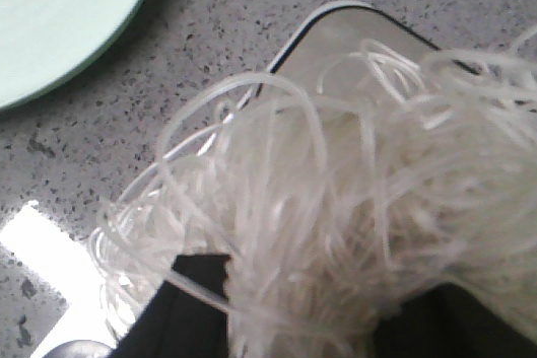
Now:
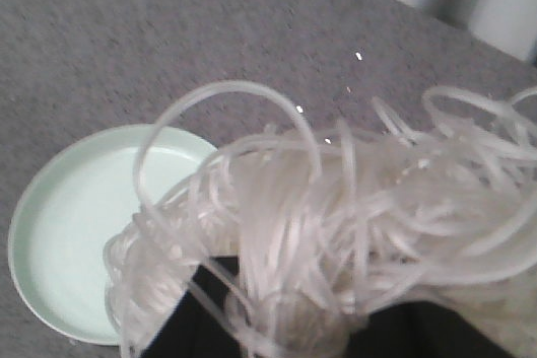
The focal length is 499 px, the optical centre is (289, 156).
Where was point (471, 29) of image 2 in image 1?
out of view
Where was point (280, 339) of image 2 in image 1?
moved
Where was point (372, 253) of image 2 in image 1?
moved
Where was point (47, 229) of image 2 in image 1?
out of view
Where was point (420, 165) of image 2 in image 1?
moved
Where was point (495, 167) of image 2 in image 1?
moved
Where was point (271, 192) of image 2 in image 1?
moved
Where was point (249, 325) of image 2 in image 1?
moved
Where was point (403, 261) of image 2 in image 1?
moved
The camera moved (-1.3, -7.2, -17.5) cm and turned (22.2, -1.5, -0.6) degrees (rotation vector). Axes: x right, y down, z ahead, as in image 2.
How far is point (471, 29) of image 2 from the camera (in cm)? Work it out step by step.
In image 1: out of view, so can't triangulate
Estimated depth: about 56.8 cm
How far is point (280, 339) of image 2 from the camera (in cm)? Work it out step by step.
In image 1: it moved, so can't triangulate
Estimated depth: about 9.2 cm
